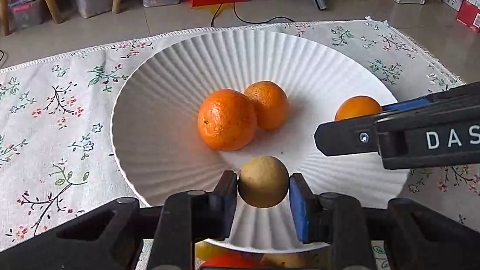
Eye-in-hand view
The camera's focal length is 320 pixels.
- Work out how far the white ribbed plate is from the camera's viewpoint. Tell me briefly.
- About 7.8 inches.
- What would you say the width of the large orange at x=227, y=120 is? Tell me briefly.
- Maybe 1.6 inches.
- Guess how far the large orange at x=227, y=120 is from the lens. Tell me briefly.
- I'd say 8.3 inches.
